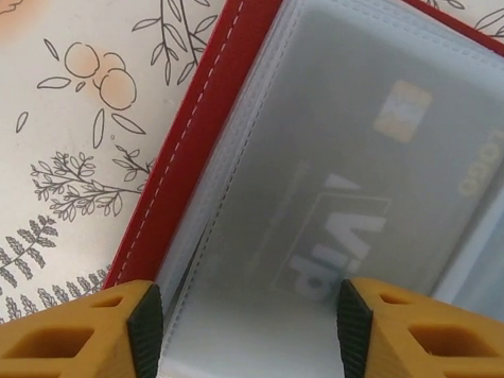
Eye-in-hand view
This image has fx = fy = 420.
### What is the lateral distance, with direction, from the gripper tips to the VIP credit card at x=364, y=192 in inches?
1.0 right

### On the wrist camera, does the arm need to shift up or down to be pointed dead at the VIP credit card at x=364, y=192?
up

### Given the gripper's current pointing direction, how far ahead of the fingertips is the VIP credit card at x=364, y=192 in inches? Leave out the unit.
0.3

